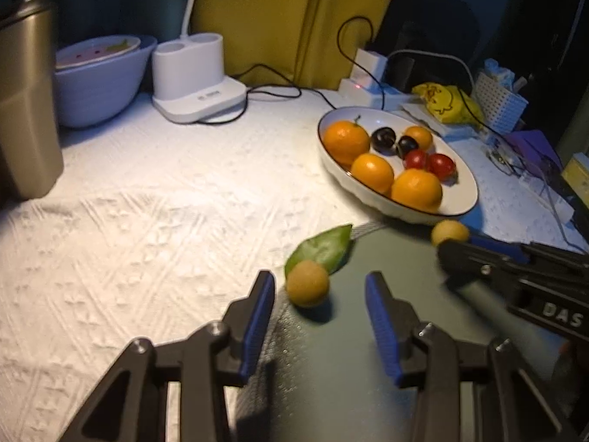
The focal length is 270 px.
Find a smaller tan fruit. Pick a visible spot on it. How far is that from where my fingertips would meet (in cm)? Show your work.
Where the fingertips would meet: pixel (317, 282), depth: about 13.1 cm
Smaller tan fruit: pixel (308, 283), depth: about 13.3 cm
Forward = object depth - fingertip depth = 13.3 - 13.1 = 0.2 cm
Right of the fingertips: about -0.4 cm
Down from the fingertips: about 0.1 cm
Total distance = sqrt(forward^2 + right^2 + down^2) = sqrt(0.2^2 + (-0.4)^2 + 0.1^2) = 0.5 cm
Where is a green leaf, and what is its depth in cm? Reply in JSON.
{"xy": [322, 249], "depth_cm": 17.0}
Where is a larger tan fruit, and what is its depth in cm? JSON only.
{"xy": [449, 232], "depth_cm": 16.5}
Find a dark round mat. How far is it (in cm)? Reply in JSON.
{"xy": [355, 388], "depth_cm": 11.7}
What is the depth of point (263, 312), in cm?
9.5
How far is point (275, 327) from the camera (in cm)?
13.2
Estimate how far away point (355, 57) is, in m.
0.356
